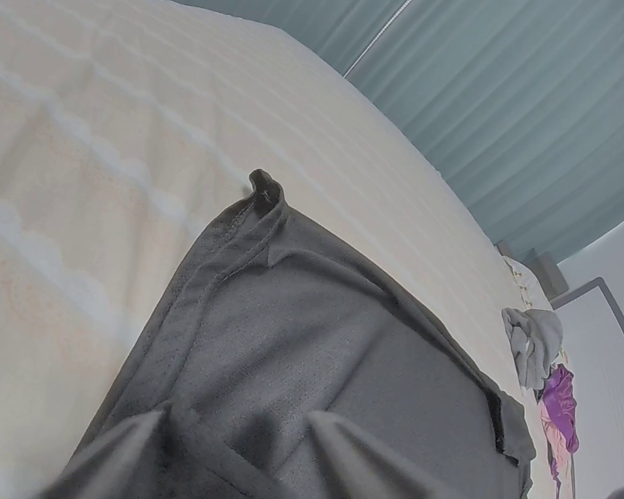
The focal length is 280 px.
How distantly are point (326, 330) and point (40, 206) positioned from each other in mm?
179

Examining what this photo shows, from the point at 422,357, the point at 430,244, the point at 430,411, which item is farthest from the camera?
the point at 430,244

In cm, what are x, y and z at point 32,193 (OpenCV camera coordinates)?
(-13.5, -3.3, 9.5)

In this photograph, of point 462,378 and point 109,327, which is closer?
point 109,327

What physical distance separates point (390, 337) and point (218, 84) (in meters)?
0.321

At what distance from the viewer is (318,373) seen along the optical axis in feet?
0.514

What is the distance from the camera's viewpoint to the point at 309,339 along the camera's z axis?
0.543 feet

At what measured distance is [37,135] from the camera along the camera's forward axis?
0.109 metres

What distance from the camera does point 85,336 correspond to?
86 mm

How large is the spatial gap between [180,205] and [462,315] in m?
0.411

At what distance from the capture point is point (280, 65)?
54.6cm

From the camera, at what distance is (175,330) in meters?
0.112

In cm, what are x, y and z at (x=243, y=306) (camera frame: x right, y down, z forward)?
(-3.6, 3.1, 14.6)

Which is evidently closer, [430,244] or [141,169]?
[141,169]

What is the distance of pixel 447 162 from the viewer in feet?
4.956

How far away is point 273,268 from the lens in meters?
0.177

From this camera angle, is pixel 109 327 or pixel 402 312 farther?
pixel 402 312

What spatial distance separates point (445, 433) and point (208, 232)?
26.2 cm

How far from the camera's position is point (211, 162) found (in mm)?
201

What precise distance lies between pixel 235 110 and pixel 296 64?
51.8 centimetres

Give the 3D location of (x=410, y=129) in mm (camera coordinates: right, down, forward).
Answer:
(534, -628, 1457)

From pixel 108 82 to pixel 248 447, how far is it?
28.0 cm

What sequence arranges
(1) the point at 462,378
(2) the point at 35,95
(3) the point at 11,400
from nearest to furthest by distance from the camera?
(3) the point at 11,400, (2) the point at 35,95, (1) the point at 462,378
